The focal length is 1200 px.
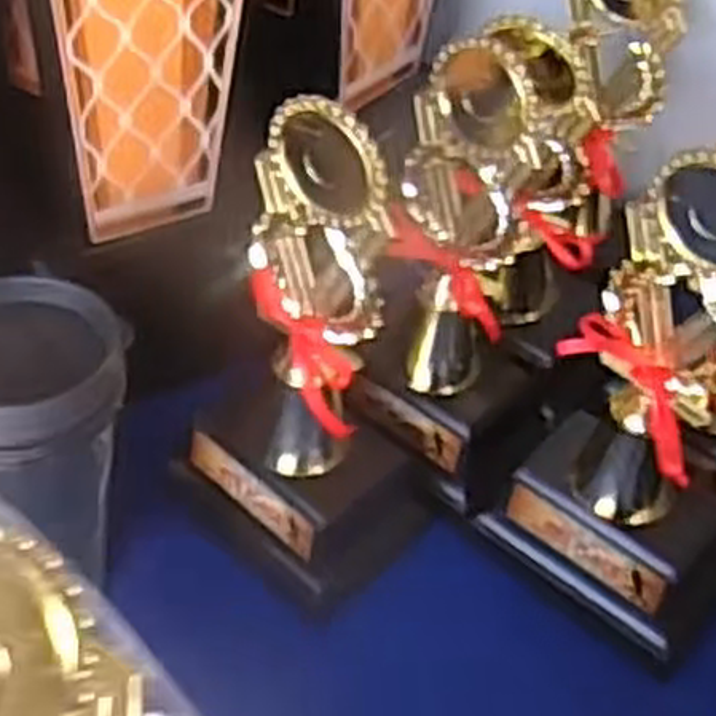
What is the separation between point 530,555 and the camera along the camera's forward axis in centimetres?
62.2

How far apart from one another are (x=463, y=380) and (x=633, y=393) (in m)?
0.108

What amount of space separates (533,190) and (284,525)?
0.693ft

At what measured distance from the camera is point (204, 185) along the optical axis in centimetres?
64.2

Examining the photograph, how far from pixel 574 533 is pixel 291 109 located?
25.6 cm

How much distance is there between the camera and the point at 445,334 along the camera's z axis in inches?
24.87

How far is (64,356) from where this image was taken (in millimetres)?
492

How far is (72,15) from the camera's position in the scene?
1.751 feet

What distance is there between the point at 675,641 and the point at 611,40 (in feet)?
1.049

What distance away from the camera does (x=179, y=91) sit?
23.39 inches

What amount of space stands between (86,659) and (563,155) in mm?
404

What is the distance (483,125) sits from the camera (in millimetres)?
543

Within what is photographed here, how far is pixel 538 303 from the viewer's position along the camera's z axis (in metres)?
0.680

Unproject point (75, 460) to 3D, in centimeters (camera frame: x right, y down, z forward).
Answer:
(-11.6, 4.1, 50.3)

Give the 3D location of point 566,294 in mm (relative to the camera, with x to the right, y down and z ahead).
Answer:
(119, -37, 682)

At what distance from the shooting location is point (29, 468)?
1.582 ft

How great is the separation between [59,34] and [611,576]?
0.367 metres

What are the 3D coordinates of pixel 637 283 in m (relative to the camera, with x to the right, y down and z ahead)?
(0.125, -0.035, 0.539)
